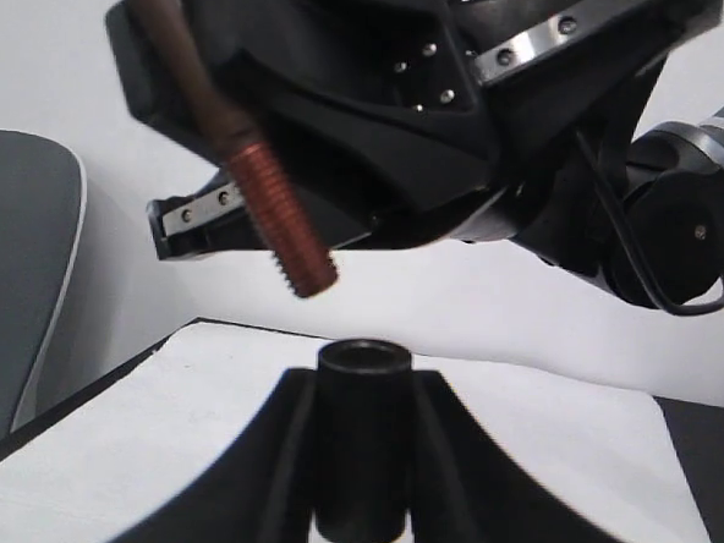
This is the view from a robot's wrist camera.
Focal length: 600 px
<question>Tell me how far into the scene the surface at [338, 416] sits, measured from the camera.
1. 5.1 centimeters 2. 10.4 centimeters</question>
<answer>2.</answer>
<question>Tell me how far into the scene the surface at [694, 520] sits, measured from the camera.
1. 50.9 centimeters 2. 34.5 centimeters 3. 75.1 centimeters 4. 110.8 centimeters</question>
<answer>1.</answer>
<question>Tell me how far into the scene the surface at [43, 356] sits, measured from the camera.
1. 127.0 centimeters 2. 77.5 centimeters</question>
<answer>2.</answer>
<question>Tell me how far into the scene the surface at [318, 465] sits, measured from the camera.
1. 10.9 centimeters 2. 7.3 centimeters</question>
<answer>1.</answer>
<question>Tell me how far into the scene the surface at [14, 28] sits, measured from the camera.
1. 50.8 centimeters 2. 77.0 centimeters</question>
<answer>2.</answer>
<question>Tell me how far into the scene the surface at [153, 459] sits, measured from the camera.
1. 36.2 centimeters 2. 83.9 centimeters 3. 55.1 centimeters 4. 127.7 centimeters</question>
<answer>3.</answer>
